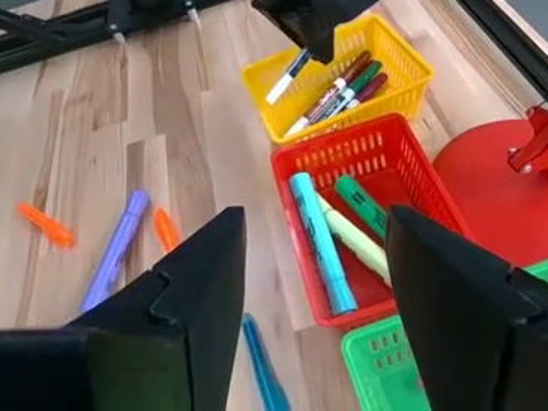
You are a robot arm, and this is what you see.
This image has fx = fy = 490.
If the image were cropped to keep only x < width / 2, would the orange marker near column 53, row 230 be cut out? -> No
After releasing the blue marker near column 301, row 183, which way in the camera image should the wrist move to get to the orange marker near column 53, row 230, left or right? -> Left
